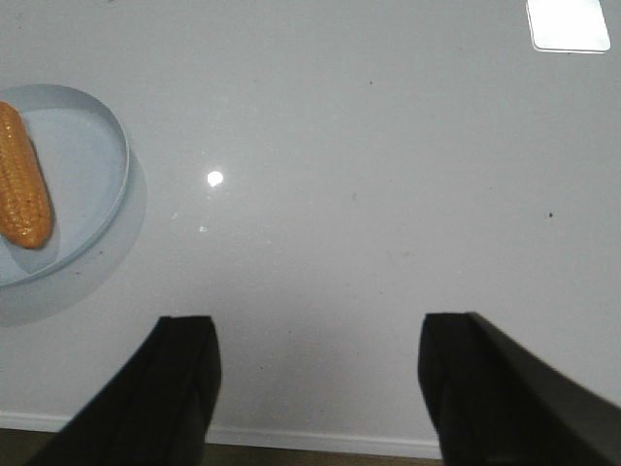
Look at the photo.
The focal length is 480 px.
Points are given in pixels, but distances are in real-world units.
[request] How far is point (x=600, y=265) away from point (x=546, y=293)? Tell me briefly.
[reply] ~1.9 in
[request] What is the Euclidean distance between point (x=518, y=352) and point (x=267, y=72)? Tell me briefly.
[reply] Estimated: 15.4 in.
[request] Which object lies further away from the lens, point (x=174, y=112) or point (x=600, y=265)? Tell me briefly.
[reply] Probably point (x=174, y=112).
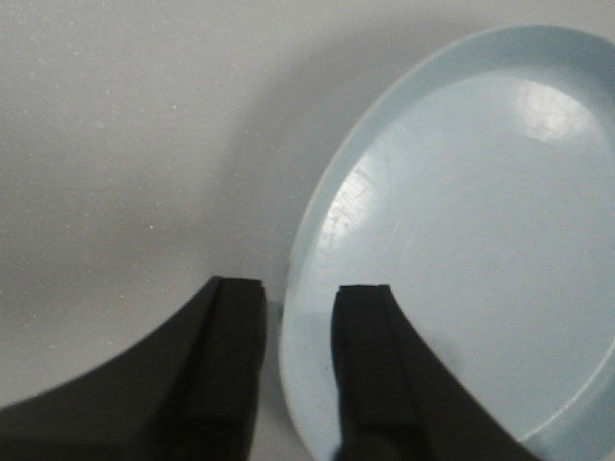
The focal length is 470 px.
[request] How far is point (x=301, y=317) away from point (x=115, y=80)? Tell me briefly.
[reply] ~3.9 in
[request] What is the Euclidean distance between point (x=213, y=167) and point (x=146, y=149)? Tell me briefly.
[reply] Estimated: 0.9 in.
[request] Which object lies further away from the lens, point (x=520, y=376) or point (x=146, y=149)? Tell me briefly.
[reply] Probably point (x=520, y=376).
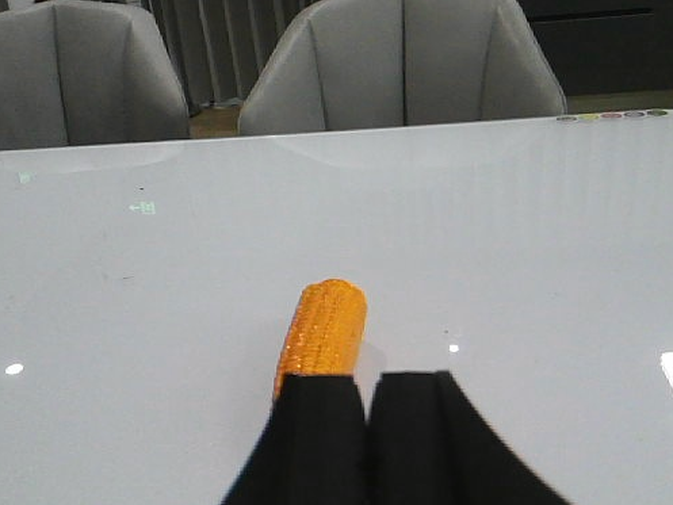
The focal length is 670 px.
[request] How far is point (x=501, y=417) away from point (x=416, y=192)? Tell me briefly.
[reply] ~13.3 in
[request] What is the Euclidean distance between point (x=61, y=467) and point (x=347, y=111)? Tell me briefly.
[reply] Estimated: 30.5 in.
[request] Which object lies further away from the lens, point (x=470, y=31) or point (x=416, y=192)? Tell me briefly.
[reply] Probably point (x=470, y=31).
